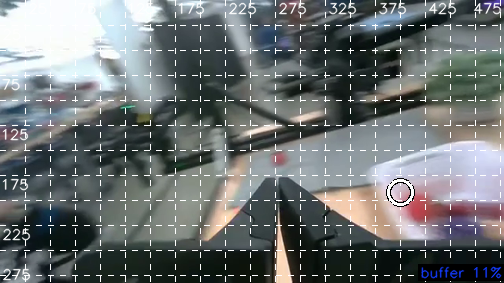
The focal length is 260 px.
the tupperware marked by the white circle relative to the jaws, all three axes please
Shift 8.4 in right, 5.9 in down and 9.5 in forward.
